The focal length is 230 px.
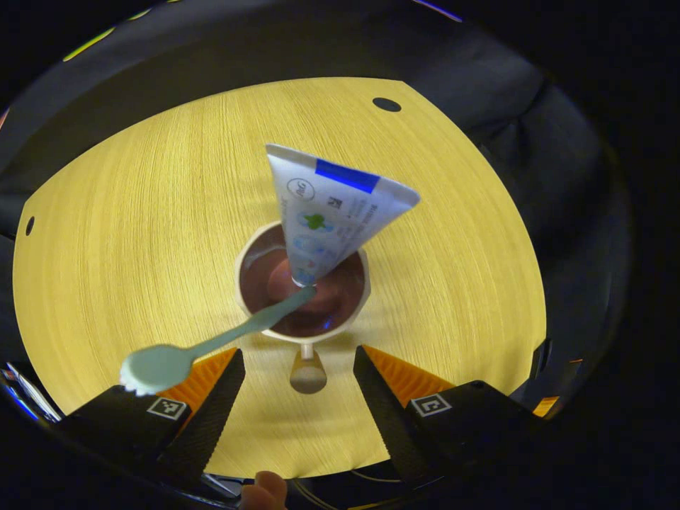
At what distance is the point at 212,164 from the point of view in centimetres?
24.3

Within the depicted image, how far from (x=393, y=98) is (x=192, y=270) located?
454 millimetres

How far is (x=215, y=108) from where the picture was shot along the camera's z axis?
0.811 feet

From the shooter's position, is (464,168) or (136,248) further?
(464,168)

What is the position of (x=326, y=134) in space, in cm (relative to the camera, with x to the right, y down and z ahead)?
(-1.1, -19.4, 28.1)

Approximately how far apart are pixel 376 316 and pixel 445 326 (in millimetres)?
97

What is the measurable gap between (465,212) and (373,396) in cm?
30.8

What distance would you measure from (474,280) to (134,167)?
20.86 inches

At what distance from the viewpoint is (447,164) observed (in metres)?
0.319

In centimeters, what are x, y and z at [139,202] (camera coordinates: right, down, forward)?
(-26.9, -8.6, 21.1)

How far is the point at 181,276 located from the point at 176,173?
0.540ft

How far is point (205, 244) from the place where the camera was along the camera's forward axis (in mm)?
222

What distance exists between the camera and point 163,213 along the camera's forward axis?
0.218 metres

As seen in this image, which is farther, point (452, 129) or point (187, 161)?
point (452, 129)

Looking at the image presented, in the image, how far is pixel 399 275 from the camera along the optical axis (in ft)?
0.822

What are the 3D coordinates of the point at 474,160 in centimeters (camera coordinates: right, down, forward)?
(26.4, -19.9, 33.9)

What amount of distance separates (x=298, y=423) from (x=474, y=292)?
28.6cm

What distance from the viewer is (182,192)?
0.750 feet

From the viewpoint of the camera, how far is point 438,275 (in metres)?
0.261

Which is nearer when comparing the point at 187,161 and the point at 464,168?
the point at 187,161

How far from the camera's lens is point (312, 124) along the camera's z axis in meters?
0.279
